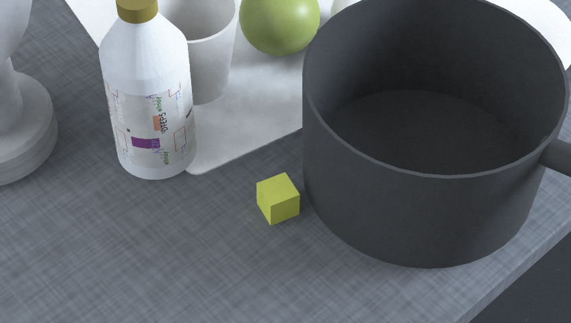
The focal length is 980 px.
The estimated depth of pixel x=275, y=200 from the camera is 0.776m.
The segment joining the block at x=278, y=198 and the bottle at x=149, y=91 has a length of 0.133m.
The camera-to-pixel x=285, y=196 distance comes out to 0.778m.
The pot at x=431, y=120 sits 0.859m from the camera.
